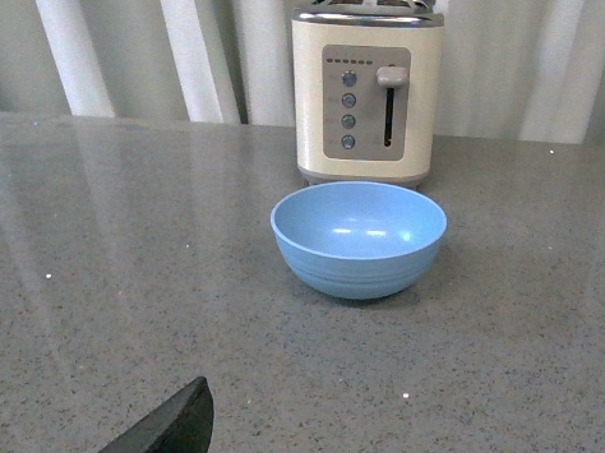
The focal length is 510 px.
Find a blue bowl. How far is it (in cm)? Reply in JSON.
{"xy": [356, 240], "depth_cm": 45.6}
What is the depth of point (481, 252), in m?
0.474
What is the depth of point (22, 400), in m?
0.293
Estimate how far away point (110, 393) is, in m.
0.300
